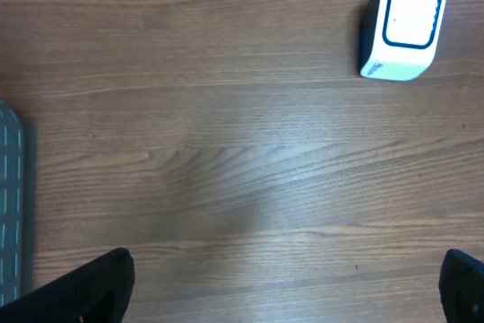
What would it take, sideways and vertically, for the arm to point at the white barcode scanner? Right: 154 millimeters; up: 70 millimeters
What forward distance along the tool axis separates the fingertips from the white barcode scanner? 347 millimeters
